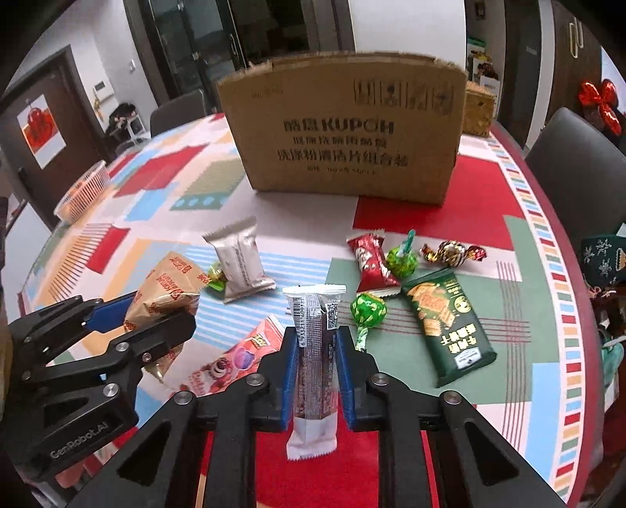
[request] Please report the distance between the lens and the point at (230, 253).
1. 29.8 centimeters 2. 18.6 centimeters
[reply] 2
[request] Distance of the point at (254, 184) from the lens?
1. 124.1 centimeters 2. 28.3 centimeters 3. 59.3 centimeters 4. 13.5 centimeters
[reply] 2
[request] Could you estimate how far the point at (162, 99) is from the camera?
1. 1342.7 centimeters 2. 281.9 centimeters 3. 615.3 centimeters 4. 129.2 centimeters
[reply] 4
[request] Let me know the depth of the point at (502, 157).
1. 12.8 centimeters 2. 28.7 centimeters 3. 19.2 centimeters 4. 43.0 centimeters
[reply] 2
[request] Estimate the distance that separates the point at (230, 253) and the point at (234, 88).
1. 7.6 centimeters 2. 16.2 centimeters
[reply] 2
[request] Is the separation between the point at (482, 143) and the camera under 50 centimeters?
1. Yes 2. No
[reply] 1
